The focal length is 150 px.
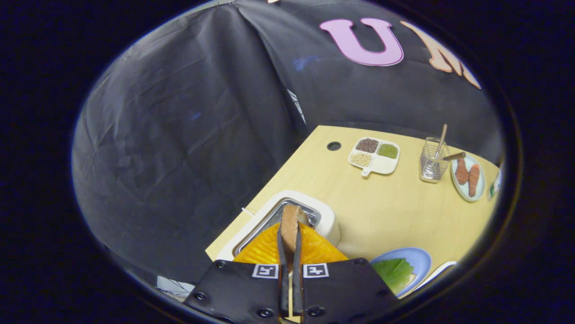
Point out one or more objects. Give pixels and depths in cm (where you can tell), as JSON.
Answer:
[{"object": "leafy greens", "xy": [394, 271]}, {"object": "wire basket", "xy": [433, 164]}, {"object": "blue plate", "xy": [423, 261]}, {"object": "wooden table", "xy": [382, 207], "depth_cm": 29.4}, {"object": "white toaster", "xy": [331, 221], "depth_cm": 16.5}]

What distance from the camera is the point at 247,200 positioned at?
69.0 cm

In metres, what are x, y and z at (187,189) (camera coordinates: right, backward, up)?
(-0.420, -0.479, -0.100)

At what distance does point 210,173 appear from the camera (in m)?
0.534

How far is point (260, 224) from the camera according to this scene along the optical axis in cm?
20.8

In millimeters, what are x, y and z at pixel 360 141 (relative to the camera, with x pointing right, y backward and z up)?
(237, -461, 104)

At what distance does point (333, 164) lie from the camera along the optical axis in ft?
1.487

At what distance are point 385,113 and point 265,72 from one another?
1.806 ft

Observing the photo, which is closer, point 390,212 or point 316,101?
point 390,212

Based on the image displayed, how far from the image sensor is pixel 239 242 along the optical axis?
0.183 metres

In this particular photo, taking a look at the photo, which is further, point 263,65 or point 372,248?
point 263,65

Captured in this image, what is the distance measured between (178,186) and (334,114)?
0.748 metres

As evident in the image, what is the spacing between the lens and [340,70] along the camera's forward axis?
0.421m

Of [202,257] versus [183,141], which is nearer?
[183,141]

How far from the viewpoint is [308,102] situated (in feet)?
2.026

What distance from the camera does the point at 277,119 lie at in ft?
2.149

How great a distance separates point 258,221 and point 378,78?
608 mm

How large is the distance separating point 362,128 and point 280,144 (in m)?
0.400
